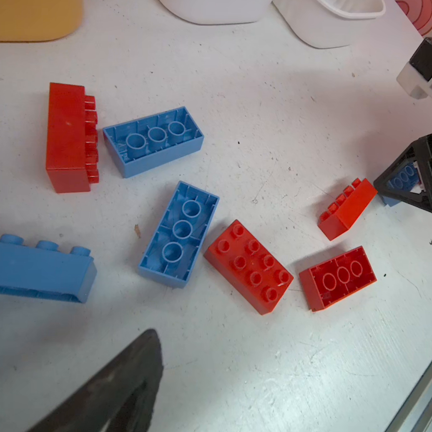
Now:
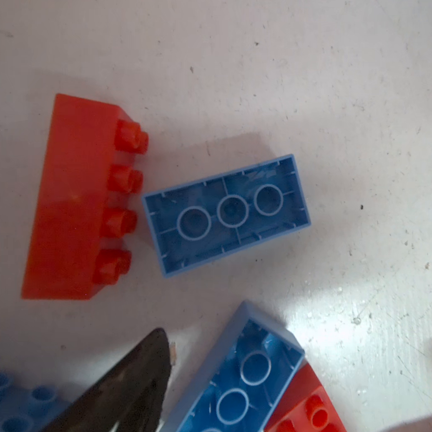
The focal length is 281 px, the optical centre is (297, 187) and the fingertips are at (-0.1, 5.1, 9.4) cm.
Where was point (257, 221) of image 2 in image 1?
[173, 138]
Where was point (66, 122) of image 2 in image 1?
[57, 93]
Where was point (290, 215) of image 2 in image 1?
[191, 134]
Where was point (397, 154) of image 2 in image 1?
[251, 116]
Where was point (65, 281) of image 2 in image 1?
[70, 156]
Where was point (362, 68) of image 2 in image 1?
[217, 78]
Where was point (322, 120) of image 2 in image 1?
[201, 103]
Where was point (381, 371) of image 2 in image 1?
[280, 228]
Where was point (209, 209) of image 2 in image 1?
[143, 134]
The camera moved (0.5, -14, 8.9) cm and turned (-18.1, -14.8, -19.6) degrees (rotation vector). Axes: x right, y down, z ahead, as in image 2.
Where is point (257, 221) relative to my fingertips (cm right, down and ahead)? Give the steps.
Same point in image 1: (173, 138)
Lens distortion: small
Corrected for the turn = (173, 138) rotated by (18.1, 14.8, 19.6) degrees = (281, 16)
Disparity in y = 16 − 221 = -205 px
Pixels from centre = 16 − 187 = -171 px
Depth = (focal length × move down − pixels from centre × move ahead) / disparity = (281 × (-14) − (-171) × 8.9) / (-205) = (-3934 − (-1521.9)) / (-205) = -2412.1 / (-205) = 11.8 cm
Right of the camera = (x − centre x) × depth / focal length = (257 − 297) × 11.8 / 281 = -1.7 cm
Down from the camera = (y − centre y) × depth / focal length = (221 − 187) × 11.8 / 281 = 1.4 cm
Offset = (right, down, depth) − fingertips = (-1.7, 1.4, 11.8) − (-0.1, 5.1, 9.4) = (-1.6, -3.7, 2.4) cm
Between the fingers? no
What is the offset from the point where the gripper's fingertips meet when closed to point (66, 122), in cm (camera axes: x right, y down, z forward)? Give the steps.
Same point in image 1: (57, 93)
Lens distortion: small
Corrected for the turn = (57, 93) rotated by (18.1, 14.8, 19.6) degrees = (186, -65)
Disparity in y = -65 − 122 = -187 px
Pixels from centre = -65 − 187 = -252 px
Depth = (focal length × move down − pixels from centre × move ahead) / disparity = (281 × (-14) − (-252) × 8.9) / (-187) = (-3934 − (-2242.8)) / (-187) = -1691.2 / (-187) = 9.0 cm
Right of the camera ≈ -7.5 cm
Down from the camera ≈ -1.9 cm
Offset = (right, down, depth) − fingertips = (-7.5, -1.9, 9.0) − (-0.1, 5.1, 9.4) = (-7.4, -7.0, -0.4) cm
Between the fingers? no
